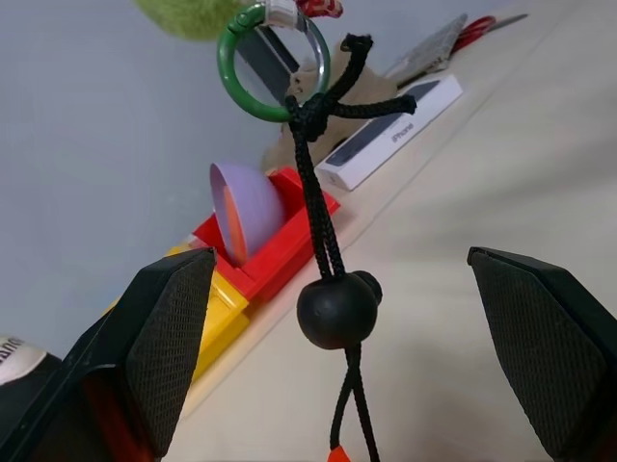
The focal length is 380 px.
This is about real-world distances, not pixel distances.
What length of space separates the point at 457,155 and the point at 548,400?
28.6 cm

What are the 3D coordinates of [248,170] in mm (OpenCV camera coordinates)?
(-61, -65, 387)

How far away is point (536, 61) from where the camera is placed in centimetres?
36.7

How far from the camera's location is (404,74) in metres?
0.632

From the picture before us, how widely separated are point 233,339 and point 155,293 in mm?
284

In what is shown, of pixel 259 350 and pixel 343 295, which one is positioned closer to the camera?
pixel 343 295

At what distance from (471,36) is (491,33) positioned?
4.9 cm

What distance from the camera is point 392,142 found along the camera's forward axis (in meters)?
0.434

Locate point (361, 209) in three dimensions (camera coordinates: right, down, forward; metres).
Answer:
(0.051, -0.025, 0.378)

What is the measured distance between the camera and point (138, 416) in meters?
0.063

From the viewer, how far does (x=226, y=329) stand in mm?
330

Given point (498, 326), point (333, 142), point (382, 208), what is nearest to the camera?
point (498, 326)

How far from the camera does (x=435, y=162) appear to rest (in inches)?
13.60

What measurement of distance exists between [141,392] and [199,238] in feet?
1.357

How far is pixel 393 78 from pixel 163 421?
0.680m

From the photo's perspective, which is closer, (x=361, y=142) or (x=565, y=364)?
(x=565, y=364)

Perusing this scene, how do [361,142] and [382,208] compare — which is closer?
[382,208]

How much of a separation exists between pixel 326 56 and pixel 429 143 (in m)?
0.297

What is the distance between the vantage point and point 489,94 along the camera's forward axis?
1.258 ft

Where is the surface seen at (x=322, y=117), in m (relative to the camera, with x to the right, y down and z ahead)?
(0.004, -0.033, 0.107)

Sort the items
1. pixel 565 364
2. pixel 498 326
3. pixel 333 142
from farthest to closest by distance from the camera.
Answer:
1. pixel 333 142
2. pixel 498 326
3. pixel 565 364

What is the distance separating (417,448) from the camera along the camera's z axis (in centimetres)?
14.4

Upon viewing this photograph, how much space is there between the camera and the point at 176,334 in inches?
2.98
